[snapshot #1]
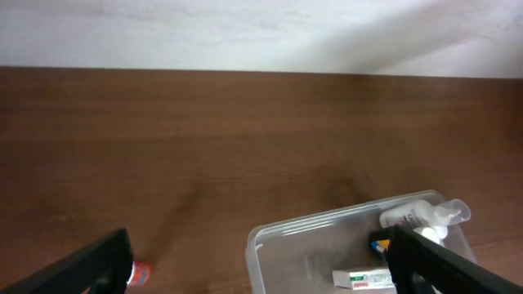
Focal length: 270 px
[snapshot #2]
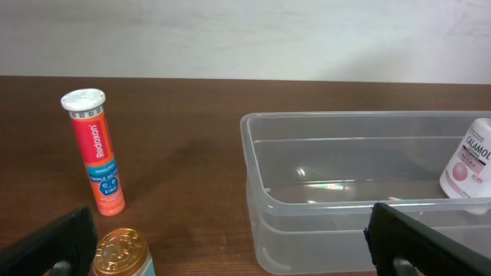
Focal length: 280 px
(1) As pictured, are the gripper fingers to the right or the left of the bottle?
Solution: right
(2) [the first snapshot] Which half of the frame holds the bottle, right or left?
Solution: right
